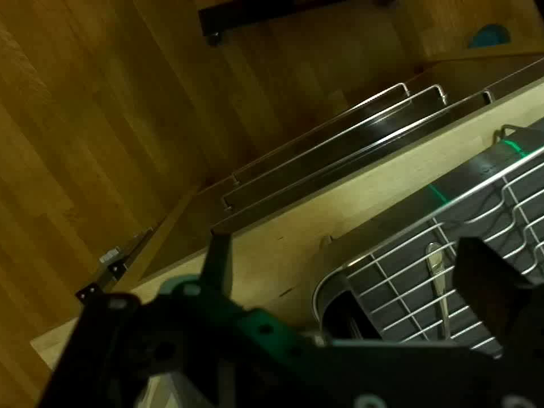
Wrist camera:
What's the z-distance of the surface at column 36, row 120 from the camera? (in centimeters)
approx. 141.8 cm
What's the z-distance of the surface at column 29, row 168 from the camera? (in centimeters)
approx. 146.6 cm
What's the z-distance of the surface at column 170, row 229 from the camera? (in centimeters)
approx. 92.9 cm
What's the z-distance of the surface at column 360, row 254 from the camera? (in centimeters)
approx. 43.5 cm
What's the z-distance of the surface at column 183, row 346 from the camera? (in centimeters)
approx. 11.4 cm
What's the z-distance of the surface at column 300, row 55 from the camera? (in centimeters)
approx. 135.5 cm
